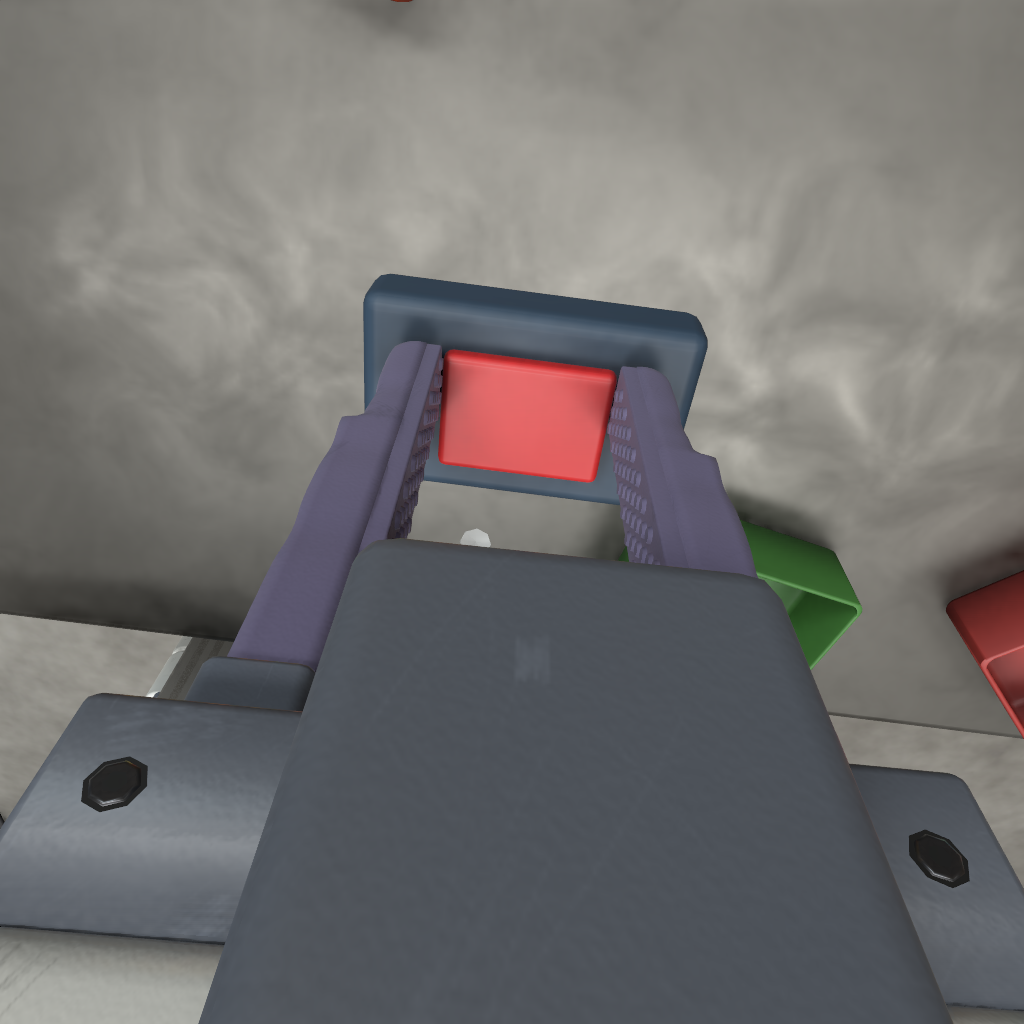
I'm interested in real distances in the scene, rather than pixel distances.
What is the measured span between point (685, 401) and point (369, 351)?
0.075 m

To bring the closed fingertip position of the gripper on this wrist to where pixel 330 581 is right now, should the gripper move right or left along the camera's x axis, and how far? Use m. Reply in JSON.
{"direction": "left", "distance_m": 0.027}

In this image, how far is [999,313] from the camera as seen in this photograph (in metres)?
0.339

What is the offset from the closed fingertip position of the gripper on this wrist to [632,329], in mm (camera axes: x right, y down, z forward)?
(23, -12, -5)

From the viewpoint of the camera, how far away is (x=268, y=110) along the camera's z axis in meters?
0.308

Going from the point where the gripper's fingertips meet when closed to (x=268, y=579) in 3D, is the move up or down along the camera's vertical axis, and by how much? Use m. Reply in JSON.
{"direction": "down", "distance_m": 0.038}

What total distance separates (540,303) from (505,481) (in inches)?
1.81

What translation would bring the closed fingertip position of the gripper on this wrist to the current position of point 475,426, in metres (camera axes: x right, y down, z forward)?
(-0.012, 0.008, 0.004)

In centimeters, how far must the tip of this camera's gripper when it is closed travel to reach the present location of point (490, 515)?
26.3

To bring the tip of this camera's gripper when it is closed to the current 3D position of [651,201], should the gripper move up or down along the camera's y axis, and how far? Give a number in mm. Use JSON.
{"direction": "up", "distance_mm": 110}

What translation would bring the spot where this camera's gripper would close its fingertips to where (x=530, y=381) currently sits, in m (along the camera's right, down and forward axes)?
(0.001, -0.001, -0.003)

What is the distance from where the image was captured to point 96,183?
0.330 meters

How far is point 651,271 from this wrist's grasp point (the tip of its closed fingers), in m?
0.201

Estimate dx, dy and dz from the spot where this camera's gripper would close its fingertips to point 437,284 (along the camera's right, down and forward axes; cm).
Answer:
(-2.1, -2.4, 0.1)

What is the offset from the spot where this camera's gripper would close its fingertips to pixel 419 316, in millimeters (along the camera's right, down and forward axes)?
(-25, -15, -6)

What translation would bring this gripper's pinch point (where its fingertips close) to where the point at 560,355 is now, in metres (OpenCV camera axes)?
(0.007, -0.007, -0.002)

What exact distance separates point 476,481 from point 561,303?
50mm

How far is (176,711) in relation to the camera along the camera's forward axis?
0.063m

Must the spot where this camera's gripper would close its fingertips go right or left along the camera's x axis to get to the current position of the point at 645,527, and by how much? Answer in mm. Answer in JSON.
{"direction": "right", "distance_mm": 19}

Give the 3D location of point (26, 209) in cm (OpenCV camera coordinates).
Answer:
(-23.0, -14.4, 33.8)
